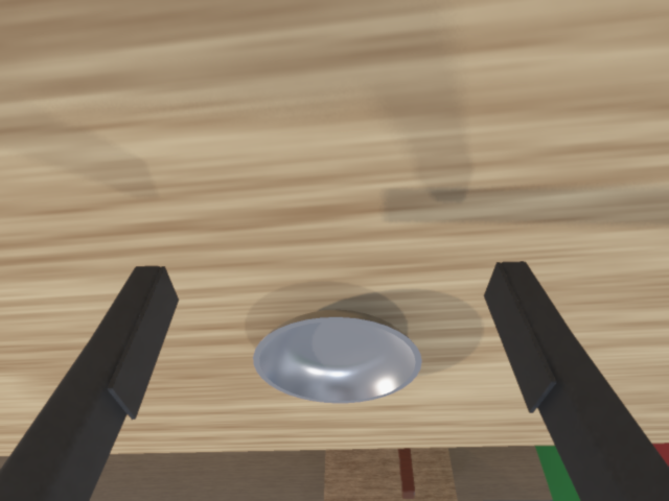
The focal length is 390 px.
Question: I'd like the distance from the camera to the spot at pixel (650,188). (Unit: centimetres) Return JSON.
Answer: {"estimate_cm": 13.4}

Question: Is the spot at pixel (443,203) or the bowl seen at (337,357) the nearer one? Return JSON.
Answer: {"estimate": "spot at pixel (443,203)"}

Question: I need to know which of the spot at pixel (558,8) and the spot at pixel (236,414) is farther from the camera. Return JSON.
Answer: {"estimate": "spot at pixel (236,414)"}

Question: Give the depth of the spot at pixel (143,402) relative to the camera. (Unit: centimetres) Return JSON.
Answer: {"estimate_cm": 26.1}

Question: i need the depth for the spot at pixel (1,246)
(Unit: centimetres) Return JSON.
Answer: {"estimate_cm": 16.0}

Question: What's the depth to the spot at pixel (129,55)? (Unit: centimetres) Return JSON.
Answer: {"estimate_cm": 10.7}

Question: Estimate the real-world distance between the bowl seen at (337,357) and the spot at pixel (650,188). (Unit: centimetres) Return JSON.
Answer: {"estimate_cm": 15.2}

